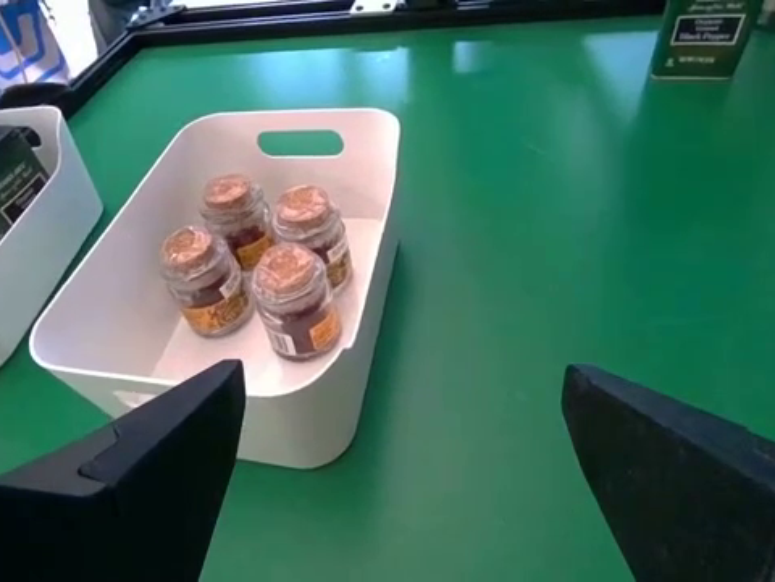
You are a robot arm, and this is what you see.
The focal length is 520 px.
Question: Suppose the white tray near (x=115, y=341) gets nudged to the right in the picture; would it end up more centred?
Answer: yes

Question: If this photo were placed immediately to the right of another photo, would the white tray near (x=115, y=341) be closer to the join than to this photo's outer edge?
Answer: yes

